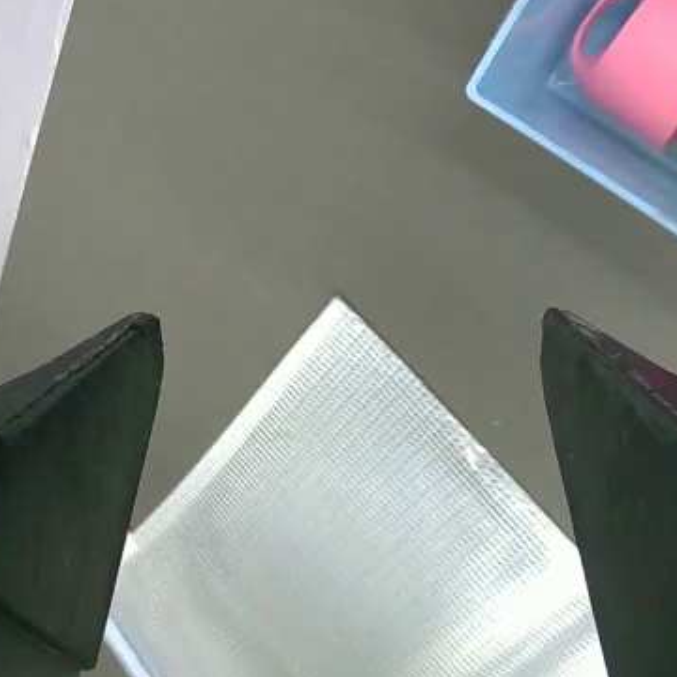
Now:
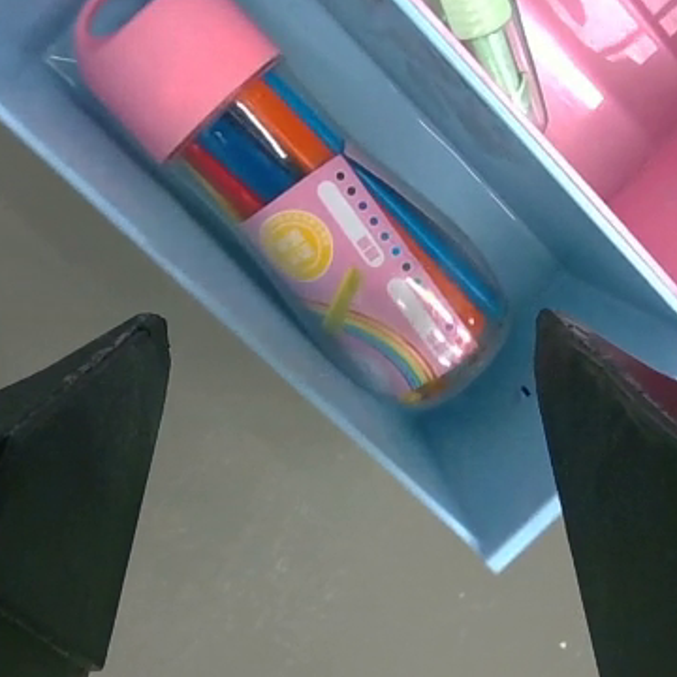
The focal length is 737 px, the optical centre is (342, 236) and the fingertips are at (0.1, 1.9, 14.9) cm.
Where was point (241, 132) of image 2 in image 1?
out of view
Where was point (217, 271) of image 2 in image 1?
out of view
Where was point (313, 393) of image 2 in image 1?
out of view
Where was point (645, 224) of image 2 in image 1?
out of view
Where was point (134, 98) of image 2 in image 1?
[628, 100]
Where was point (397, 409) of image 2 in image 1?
out of view
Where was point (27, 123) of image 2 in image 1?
[549, 137]
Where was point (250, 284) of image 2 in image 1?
out of view
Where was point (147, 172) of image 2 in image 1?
[645, 159]
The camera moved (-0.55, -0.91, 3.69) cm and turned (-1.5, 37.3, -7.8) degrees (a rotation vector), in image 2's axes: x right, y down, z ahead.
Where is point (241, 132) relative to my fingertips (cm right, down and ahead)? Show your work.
Same point in image 1: out of view, so can't triangulate
Depth: about 17.8 cm
Right of the camera = (x - centre x) * depth / focal length = (241 - 342) * 17.8 / 737 = -2.4 cm
Down from the camera = (y - centre y) * depth / focal length = (132 - 236) * 17.8 / 737 = -2.5 cm
Offset = (right, down, depth) - fingertips = (-2.4, -2.5, 17.8) - (0.1, 1.9, 14.9) = (-2.5, -4.4, 2.9) cm
Between the fingers? no
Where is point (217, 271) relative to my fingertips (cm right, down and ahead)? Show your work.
Same point in image 1: out of view, so can't triangulate
Depth: about 17.9 cm
Right of the camera = (x - centre x) * depth / focal length = (217 - 342) * 17.9 / 737 = -3.0 cm
Down from the camera = (y - centre y) * depth / focal length = (271 - 236) * 17.9 / 737 = 0.9 cm
Offset = (right, down, depth) - fingertips = (-3.0, 0.9, 17.9) - (0.1, 1.9, 14.9) = (-3.1, -1.0, 3.0) cm
Between the fingers? no
